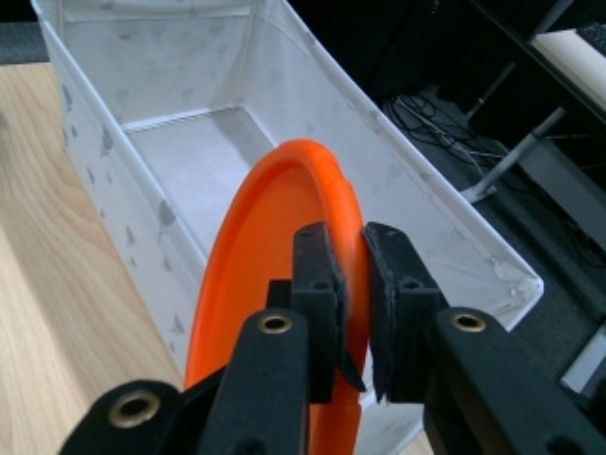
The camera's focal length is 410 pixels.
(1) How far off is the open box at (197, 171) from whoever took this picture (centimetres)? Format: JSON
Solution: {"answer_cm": 55.6}
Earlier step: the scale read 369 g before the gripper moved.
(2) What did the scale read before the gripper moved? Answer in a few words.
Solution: 369 g
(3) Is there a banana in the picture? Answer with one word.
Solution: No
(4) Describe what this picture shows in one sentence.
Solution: A black gripper holds an orange, plate-like object by its rim over an open white fabric bin on a wooden table.
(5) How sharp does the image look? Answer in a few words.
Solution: Slightly soft and grainy
